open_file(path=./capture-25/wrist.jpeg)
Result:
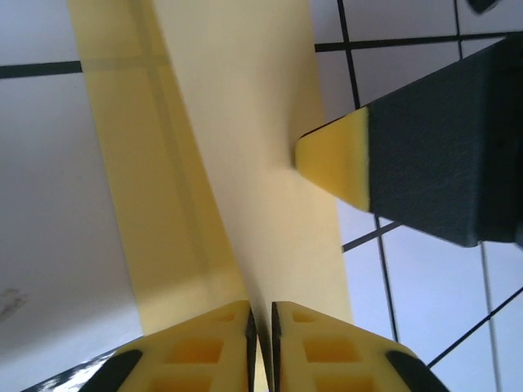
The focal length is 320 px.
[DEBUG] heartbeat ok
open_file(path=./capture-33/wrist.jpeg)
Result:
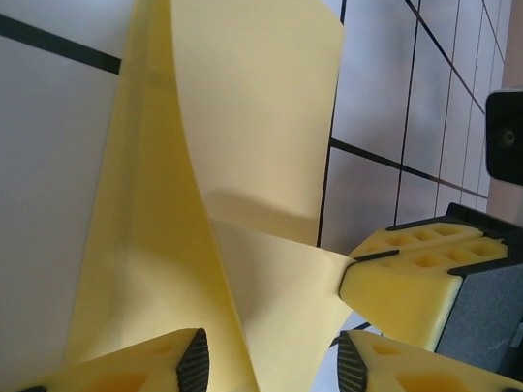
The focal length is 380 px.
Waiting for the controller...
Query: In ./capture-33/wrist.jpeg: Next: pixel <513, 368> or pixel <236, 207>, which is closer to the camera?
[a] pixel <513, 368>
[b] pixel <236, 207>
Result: b
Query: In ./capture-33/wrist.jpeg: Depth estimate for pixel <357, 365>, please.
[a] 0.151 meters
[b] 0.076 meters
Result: b
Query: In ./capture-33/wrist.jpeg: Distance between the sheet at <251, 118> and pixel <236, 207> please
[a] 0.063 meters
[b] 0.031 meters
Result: b
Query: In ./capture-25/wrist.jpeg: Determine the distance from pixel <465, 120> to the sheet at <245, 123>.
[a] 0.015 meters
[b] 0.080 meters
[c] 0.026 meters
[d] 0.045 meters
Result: b
